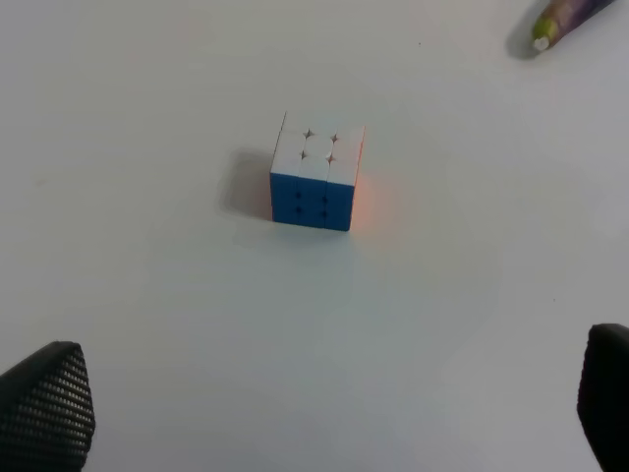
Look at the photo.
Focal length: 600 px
Measured from the camera, the closer of the point at (x=219, y=79) and the point at (x=441, y=422) is the point at (x=441, y=422).
The point at (x=170, y=328) and the cube at (x=316, y=181) sit about 13 cm from each other.
By my estimate, the cube at (x=316, y=181) is 38 cm from the camera.
The point at (x=383, y=273) has a depth from the camera of 41 cm.
